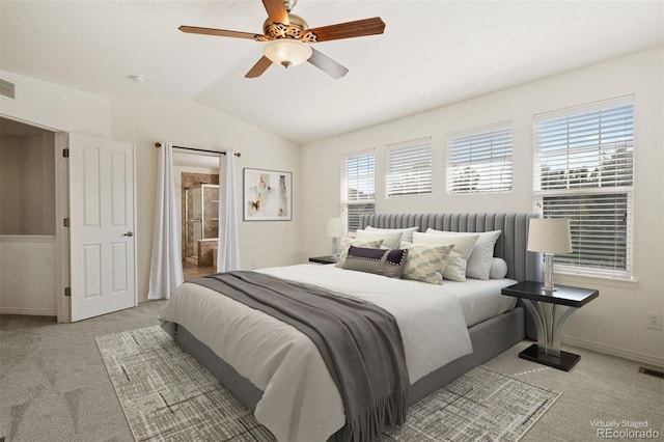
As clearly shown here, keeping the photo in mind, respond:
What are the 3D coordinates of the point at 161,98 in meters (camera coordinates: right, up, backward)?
(-2.41, 1.74, -4.86)

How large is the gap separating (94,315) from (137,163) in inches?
81.2

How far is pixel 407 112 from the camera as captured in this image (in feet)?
14.8

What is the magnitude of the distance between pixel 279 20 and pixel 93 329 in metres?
3.65

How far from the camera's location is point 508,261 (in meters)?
3.51

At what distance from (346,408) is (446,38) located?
2.96m

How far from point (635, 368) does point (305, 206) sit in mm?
4908

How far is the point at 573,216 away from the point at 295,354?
9.89 feet

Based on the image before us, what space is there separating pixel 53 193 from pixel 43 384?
10.2ft

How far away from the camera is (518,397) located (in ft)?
7.43

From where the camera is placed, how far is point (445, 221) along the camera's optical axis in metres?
4.06

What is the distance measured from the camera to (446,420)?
6.60 feet

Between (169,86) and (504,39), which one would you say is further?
(169,86)

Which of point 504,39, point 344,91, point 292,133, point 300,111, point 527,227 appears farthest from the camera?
point 292,133

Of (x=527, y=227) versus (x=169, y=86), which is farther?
(x=169, y=86)

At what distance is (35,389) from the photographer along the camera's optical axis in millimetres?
2400

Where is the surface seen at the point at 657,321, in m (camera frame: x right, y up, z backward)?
(2.63, -0.81, -2.79)

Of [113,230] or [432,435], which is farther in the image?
[113,230]

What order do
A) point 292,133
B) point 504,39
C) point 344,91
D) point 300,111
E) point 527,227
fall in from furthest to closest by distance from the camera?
point 292,133
point 300,111
point 344,91
point 527,227
point 504,39

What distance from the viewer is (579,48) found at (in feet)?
9.47

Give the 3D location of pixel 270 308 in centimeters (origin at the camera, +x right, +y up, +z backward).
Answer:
(-40, -56, -221)

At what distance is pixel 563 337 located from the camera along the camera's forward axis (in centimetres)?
331

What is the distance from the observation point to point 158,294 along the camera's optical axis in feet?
16.0
